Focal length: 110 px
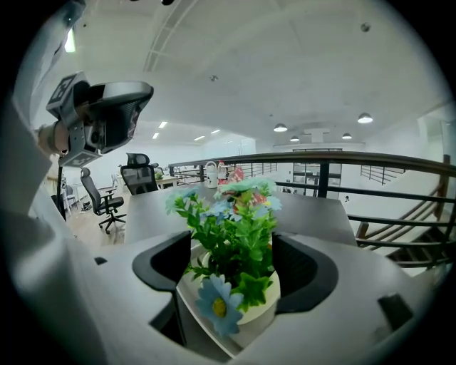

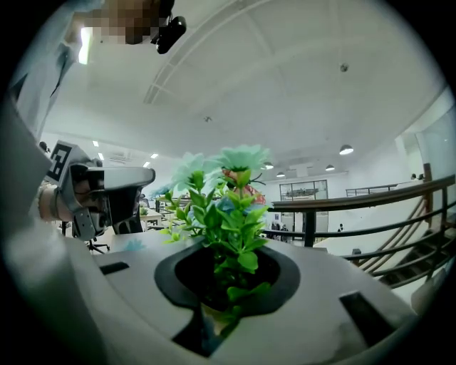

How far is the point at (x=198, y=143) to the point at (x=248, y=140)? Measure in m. roughly 2.35 m
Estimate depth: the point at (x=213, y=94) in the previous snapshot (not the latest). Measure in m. 3.00 m.
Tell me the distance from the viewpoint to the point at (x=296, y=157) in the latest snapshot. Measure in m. Looks like 5.88 m.
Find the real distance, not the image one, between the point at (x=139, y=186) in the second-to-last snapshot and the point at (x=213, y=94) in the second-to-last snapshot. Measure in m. Best guess: 3.55 m.
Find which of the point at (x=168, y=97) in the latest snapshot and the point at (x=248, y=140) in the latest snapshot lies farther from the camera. Looks like the point at (x=248, y=140) in the latest snapshot.
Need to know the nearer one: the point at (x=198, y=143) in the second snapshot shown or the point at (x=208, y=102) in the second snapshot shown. It looks like the point at (x=208, y=102) in the second snapshot shown is nearer.
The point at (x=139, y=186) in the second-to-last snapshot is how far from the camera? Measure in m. That's 1.06 m.
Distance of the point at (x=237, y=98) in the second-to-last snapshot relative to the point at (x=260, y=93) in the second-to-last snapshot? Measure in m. Estimated: 0.90 m.
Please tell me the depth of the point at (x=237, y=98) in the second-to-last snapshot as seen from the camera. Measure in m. The point at (x=237, y=98) in the second-to-last snapshot sits about 3.53 m away.
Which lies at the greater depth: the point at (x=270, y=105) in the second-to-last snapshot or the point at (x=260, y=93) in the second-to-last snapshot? I'd go with the point at (x=270, y=105) in the second-to-last snapshot.
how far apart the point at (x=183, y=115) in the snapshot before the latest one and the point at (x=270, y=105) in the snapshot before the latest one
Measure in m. Somewhere around 3.60 m.
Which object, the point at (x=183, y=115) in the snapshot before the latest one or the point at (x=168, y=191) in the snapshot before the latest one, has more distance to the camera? Looks like the point at (x=183, y=115) in the snapshot before the latest one.
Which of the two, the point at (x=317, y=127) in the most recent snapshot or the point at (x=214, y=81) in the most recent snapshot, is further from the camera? It would be the point at (x=317, y=127) in the most recent snapshot.
